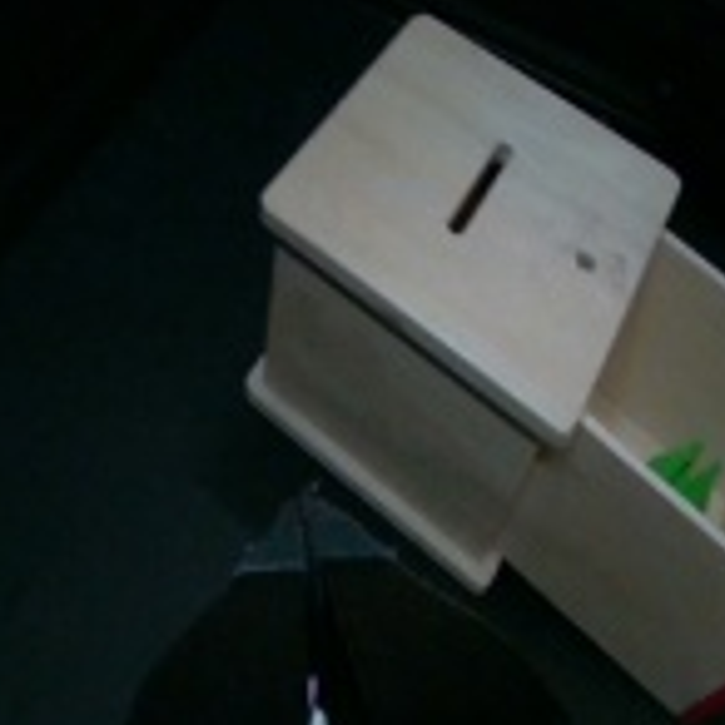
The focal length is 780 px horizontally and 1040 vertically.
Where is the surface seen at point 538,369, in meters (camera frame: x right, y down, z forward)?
(0.068, 0.002, 0.312)

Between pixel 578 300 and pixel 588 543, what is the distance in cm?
8.0

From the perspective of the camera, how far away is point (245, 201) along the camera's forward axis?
477mm

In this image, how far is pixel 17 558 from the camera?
34.0 centimetres

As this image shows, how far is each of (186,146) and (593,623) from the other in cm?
31.5

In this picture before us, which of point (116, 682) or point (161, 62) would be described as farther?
point (161, 62)

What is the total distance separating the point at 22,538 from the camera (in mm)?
346

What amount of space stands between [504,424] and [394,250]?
0.227ft

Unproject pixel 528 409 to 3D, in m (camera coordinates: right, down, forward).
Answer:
(0.062, 0.014, 0.303)

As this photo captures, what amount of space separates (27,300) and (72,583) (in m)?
0.13

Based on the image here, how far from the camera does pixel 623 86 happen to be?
0.59 meters

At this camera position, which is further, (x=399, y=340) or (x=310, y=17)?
(x=310, y=17)

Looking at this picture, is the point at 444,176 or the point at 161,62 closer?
the point at 444,176

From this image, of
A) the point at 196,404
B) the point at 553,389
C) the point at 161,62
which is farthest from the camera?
the point at 161,62

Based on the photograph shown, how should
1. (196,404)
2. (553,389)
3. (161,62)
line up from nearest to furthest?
(553,389)
(196,404)
(161,62)

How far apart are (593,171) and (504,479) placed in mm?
121

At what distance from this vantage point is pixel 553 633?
0.38 m

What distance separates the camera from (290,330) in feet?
1.21

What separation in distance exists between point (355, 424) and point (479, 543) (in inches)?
2.80

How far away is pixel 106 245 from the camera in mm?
438

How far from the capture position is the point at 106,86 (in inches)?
18.77

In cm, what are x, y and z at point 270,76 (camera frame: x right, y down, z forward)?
(-6.3, -14.6, 53.6)

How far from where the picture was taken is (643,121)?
0.58 m
